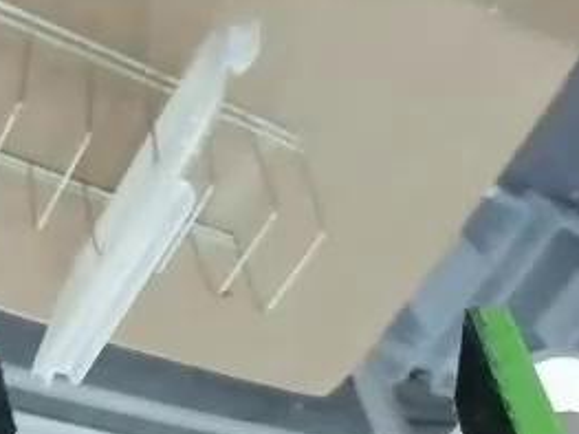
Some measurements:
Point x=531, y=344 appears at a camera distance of 198 cm.
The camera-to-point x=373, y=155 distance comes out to 55 cm.
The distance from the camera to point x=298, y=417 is 207 cm.
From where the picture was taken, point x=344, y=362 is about 66 cm away.
